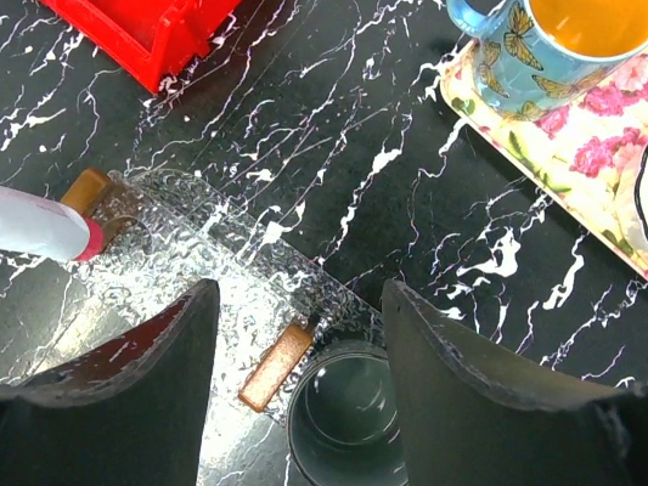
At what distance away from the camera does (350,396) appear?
0.369 meters

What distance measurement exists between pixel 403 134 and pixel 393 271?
11.5cm

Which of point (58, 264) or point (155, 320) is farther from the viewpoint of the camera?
point (58, 264)

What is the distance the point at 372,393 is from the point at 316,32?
0.301 metres

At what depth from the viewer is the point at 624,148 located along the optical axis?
1.285 ft

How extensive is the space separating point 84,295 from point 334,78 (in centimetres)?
27.7

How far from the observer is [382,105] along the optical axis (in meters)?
0.399

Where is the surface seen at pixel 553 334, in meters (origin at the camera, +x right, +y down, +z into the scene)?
(0.184, 0.073, 0.386)

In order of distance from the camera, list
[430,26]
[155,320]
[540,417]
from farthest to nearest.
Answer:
[430,26], [155,320], [540,417]

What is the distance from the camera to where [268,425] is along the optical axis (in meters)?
0.380

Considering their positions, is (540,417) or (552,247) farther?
(552,247)

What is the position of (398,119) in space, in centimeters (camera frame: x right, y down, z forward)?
(6.2, -10.3, 39.8)

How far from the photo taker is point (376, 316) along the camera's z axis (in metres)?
0.384

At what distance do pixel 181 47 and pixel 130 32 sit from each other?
0.071 meters

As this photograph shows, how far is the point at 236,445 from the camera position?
0.378 m

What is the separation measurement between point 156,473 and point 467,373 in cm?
5.8

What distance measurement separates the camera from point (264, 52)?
40.2cm

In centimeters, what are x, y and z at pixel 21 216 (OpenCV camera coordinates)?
(-13.4, -1.2, 20.4)

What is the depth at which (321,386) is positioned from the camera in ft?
1.208

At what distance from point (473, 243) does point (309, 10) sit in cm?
24.3

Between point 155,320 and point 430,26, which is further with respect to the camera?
point 430,26

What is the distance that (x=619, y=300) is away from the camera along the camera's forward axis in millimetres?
389

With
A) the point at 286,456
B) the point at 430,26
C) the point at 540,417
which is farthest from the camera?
the point at 430,26
